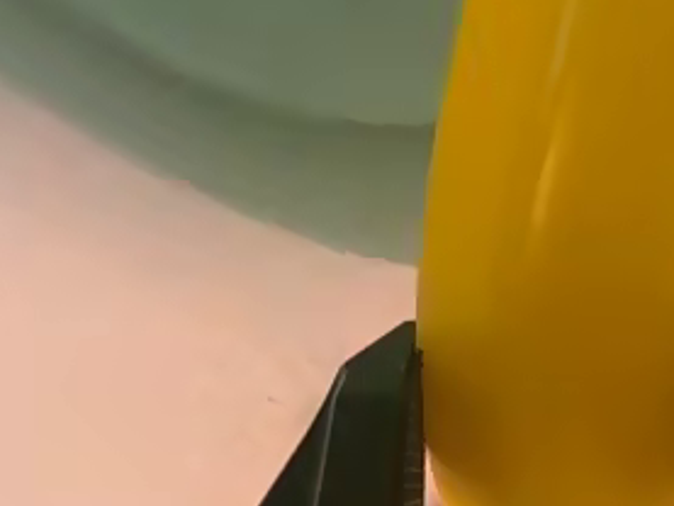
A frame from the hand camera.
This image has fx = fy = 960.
**Question:** Let me check the distance from point column 283, row 395 to point column 531, row 276. (in centimeters) Digits only.
**Answer:** 9.4

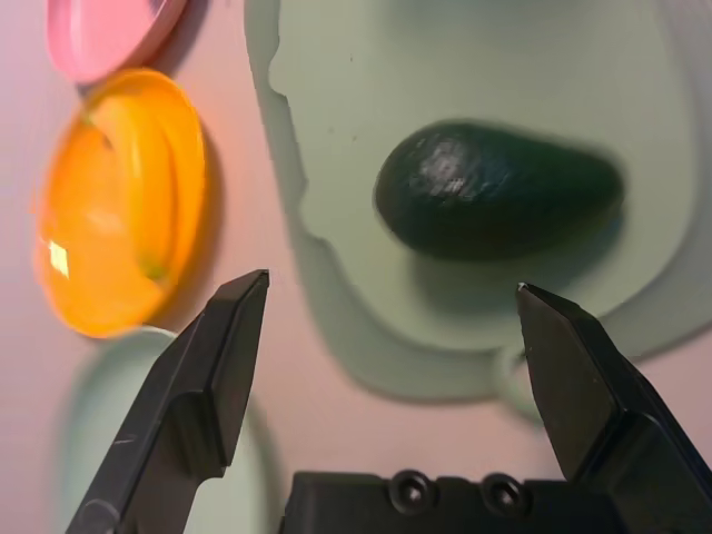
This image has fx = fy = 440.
**Question:** Let me check the distance from point column 145, row 159 to point column 245, row 443. (in centimeters) Digits only.
**Answer:** 19.0

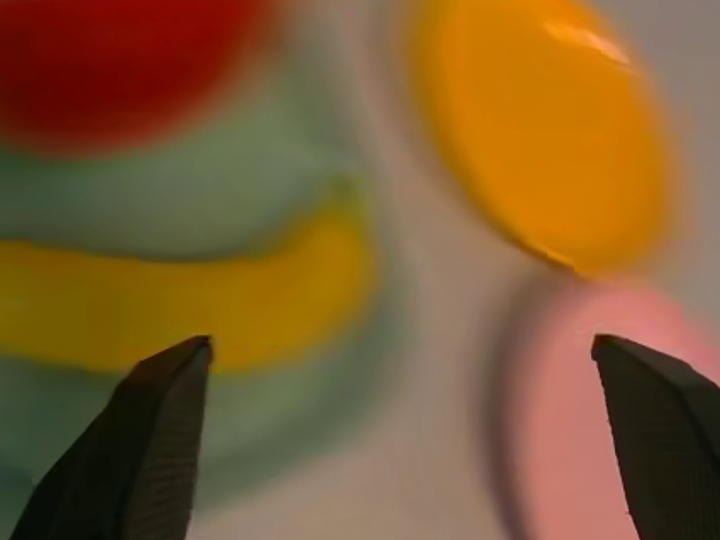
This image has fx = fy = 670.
**Question:** Let me check the distance from point column 127, row 429 to point column 531, row 334. (in centimeters) Digits only.
**Answer:** 25.6

